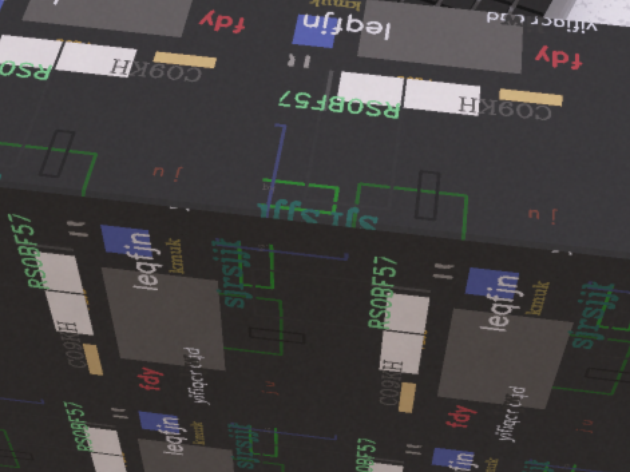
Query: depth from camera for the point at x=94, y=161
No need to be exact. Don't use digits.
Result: twenty-one centimetres
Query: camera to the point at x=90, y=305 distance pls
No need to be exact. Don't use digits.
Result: twenty-three centimetres
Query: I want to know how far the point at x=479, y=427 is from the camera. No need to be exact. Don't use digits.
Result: twenty-five centimetres
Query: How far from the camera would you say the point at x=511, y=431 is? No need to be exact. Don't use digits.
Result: twenty-five centimetres
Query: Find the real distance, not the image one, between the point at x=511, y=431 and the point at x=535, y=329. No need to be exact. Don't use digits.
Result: four centimetres
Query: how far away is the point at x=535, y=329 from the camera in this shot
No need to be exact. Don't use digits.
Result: twenty-two centimetres
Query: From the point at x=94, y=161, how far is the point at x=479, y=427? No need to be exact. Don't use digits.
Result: ten centimetres
